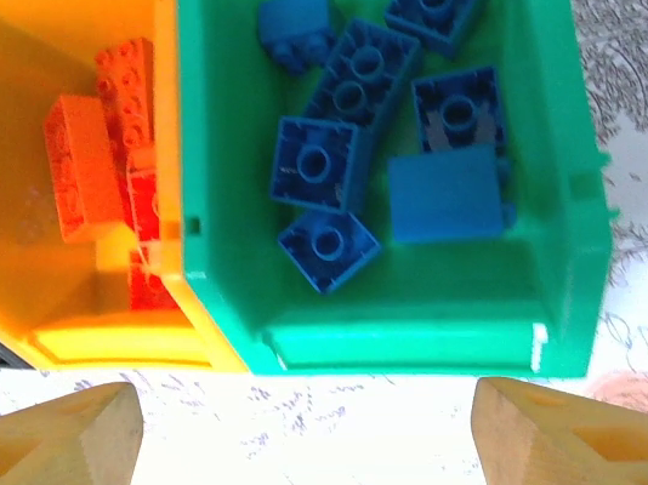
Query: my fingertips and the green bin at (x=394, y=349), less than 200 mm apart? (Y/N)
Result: Y
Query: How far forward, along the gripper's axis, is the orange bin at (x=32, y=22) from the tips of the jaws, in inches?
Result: 7.0 in forward.
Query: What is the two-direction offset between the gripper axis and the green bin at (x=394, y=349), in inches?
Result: Shift 1.3 in right and 1.5 in down.
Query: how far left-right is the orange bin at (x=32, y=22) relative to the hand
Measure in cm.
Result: About 12.9 cm left.
